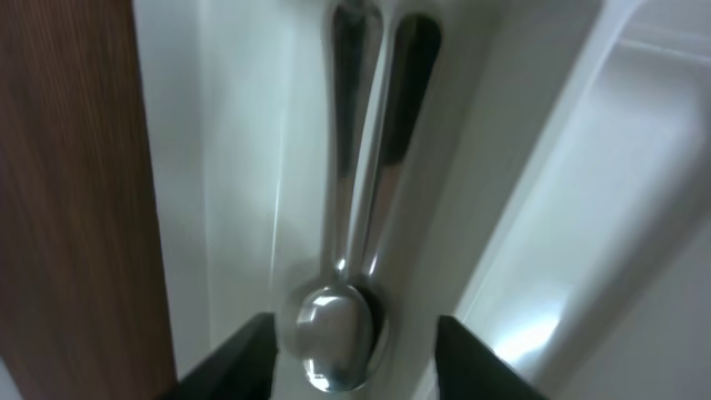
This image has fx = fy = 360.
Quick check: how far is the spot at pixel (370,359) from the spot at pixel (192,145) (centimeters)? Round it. About 15 cm.
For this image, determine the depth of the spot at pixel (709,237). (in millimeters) About 141 mm.
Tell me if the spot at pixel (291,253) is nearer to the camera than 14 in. Yes.
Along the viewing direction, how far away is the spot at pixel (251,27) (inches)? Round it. About 5 in.
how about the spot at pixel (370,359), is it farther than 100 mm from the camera Yes.
